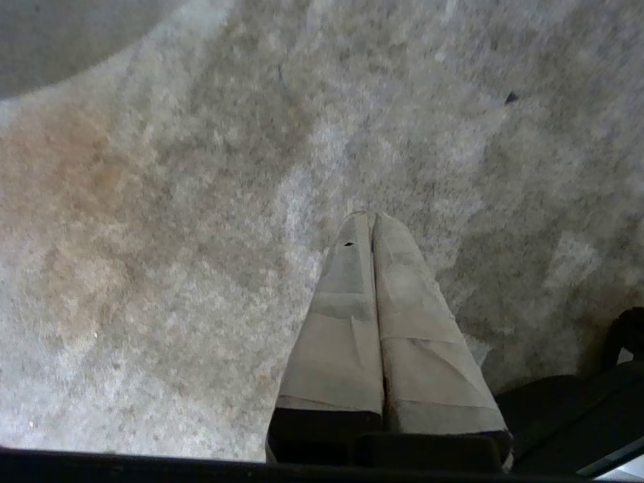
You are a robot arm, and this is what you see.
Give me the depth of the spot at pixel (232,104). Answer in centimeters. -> 48 centimeters
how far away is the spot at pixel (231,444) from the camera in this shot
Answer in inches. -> 22 inches
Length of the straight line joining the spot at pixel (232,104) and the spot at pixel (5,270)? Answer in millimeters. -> 353 millimeters
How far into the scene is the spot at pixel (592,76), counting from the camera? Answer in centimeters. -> 45 centimeters
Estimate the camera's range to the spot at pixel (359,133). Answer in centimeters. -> 48 centimeters
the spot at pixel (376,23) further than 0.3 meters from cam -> yes
